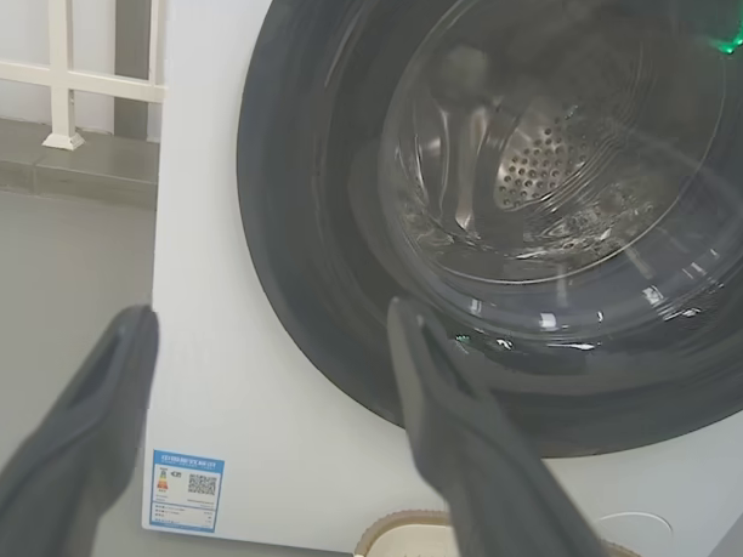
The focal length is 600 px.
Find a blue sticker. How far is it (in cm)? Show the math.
Pixel: (185, 475)
Edges: (150, 487), (219, 497)
Apparent size = sqrt((219 - 150)**2 + (497 - 487)**2) = 70 px
Actual size ~ 6.4 cm
Depth = focal length * actual size / apparent size = 600 * 6.4 / 70 = 54.9 cm
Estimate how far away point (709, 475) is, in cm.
53.2
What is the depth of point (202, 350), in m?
0.475
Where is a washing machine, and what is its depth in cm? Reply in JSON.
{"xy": [578, 22], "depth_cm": 39.7}
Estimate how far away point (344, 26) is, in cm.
34.7
